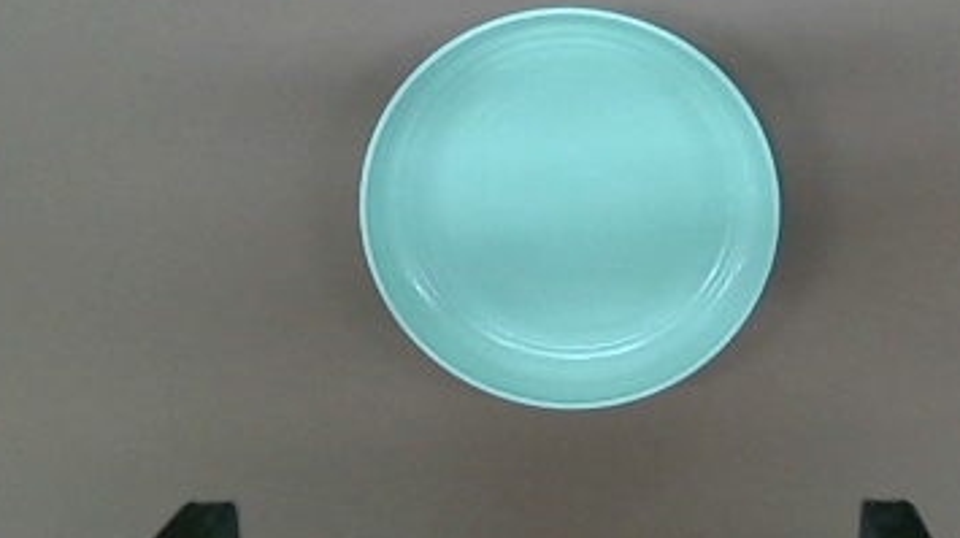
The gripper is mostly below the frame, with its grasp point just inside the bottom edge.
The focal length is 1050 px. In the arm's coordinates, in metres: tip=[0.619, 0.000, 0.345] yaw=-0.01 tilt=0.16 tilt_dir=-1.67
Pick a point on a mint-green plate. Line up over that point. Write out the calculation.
Mint-green plate: pixel (571, 185)
Going straight down, the gripper lands at: (606, 83)
Offset right in the image ≈ -0.018 m
Offset up in the image ≈ -0.050 m
Image right, in the arm's axes = (cos(yaw), sin(yaw)) = (cos(-0.01), sin(-0.01)) = (1.000, -0.010)
Image up, in the arm's axes = (-sin(yaw), cos(yaw)) = (0.010, 1.000)
Move = offset right × image right + offset up × image up = -0.018 × (1.000, -0.010) + (-0.050) × (0.010, 1.000) = (-0.018, -0.050) m
Target = tip + move = (0.619, 0.000) + (-0.018, -0.050) = (0.601, -0.050) m
Length of the move = √((-0.018)² + (-0.050)²) = 0.053 m
Lined up before moving (within 0.02 m)? 0.053 ≥ 0.02, so no
